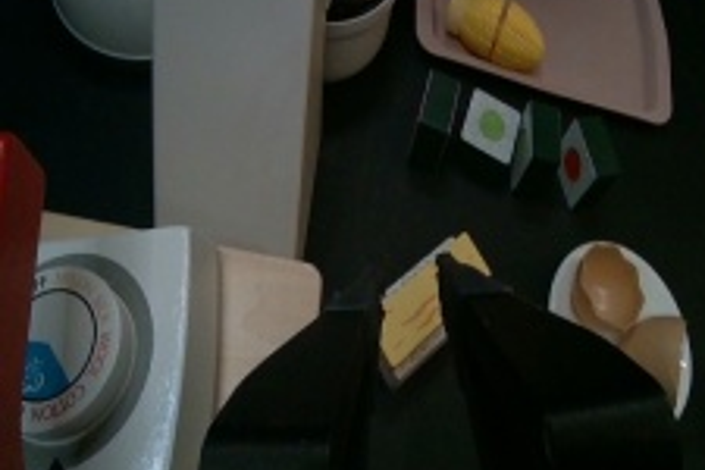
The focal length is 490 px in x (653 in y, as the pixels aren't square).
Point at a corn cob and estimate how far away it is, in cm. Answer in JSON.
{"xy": [490, 23], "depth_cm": 34.8}
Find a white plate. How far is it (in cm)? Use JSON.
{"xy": [659, 299], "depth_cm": 32.6}
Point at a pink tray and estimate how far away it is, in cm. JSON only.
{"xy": [596, 14], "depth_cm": 42.5}
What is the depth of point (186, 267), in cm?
14.0
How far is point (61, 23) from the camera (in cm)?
32.6
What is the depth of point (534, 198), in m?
0.344
